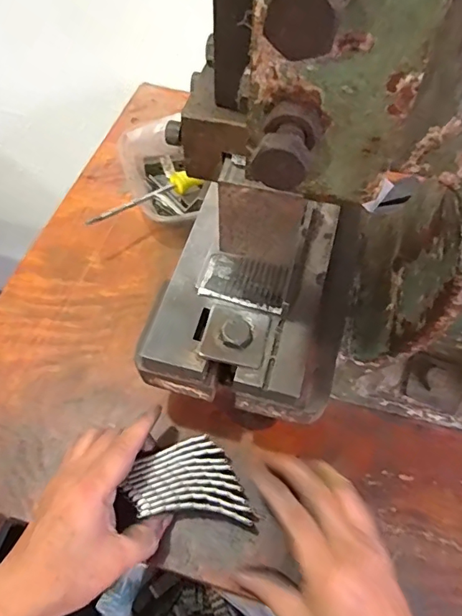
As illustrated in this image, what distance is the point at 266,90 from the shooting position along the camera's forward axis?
15.4cm

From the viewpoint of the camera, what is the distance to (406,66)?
135mm

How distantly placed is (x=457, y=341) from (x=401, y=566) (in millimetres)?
170

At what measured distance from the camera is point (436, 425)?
38.1 centimetres

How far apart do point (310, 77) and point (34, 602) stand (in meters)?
0.298

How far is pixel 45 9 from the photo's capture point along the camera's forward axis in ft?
2.037

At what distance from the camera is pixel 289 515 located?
0.300m

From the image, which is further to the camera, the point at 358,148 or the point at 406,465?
the point at 406,465

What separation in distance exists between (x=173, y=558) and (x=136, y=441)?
0.284ft

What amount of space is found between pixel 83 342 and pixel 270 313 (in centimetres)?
18.5

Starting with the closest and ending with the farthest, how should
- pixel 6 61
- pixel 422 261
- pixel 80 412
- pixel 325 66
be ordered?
pixel 325 66, pixel 422 261, pixel 80 412, pixel 6 61

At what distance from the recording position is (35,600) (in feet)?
0.886

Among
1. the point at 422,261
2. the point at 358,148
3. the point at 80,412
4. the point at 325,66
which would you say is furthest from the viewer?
the point at 80,412

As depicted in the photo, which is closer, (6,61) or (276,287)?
(276,287)

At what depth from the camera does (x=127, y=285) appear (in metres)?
0.446

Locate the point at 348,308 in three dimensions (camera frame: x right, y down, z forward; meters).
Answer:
(0.083, 0.001, 0.341)

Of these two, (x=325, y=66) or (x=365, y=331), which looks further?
(x=365, y=331)

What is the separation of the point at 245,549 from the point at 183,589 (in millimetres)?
503

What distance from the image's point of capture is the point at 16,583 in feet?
0.900

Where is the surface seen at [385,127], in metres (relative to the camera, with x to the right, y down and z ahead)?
(0.049, -0.057, 0.153)

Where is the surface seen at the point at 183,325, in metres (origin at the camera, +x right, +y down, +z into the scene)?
(-0.030, 0.011, 0.311)

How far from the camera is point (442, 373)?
36.5 centimetres

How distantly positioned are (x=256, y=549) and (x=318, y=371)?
133 mm
